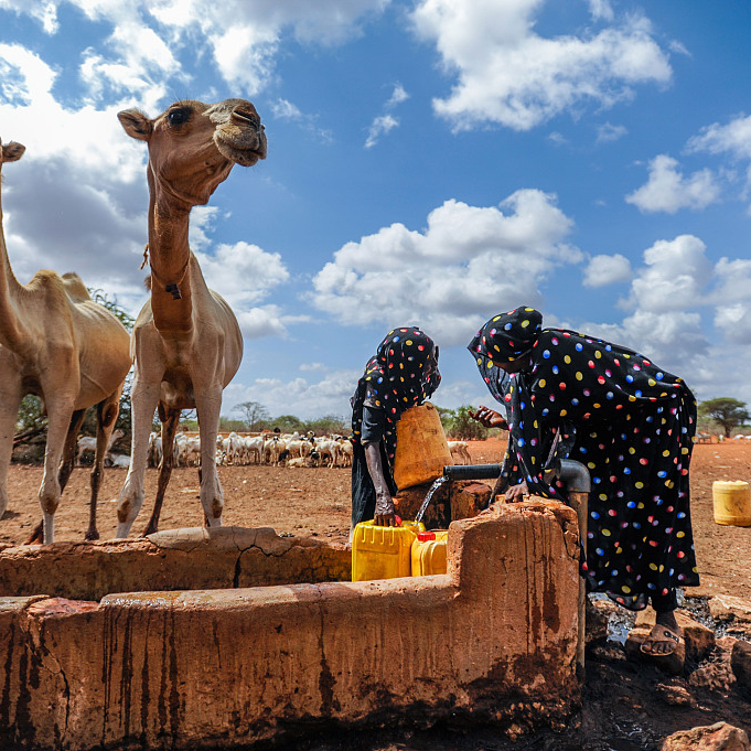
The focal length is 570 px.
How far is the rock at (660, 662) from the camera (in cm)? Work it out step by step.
Opposite edges: (625, 641), (685, 660)
Physical size ≈ 35.5 cm
Size in pixels = √((685 - 625)² + (660 - 641)²) = 63 px
Depth = focal length × physical size / size in pixels = 570 × 35.5 / 63 = 321.2 cm
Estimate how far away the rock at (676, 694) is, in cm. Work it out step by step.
Opposite edges: (657, 694), (694, 698)
Physical size ≈ 19.2 cm
Size in pixels = √((694 - 657)² + (698 - 694)²) = 37 px
Depth = focal length × physical size / size in pixels = 570 × 19.2 / 37 = 295.8 cm
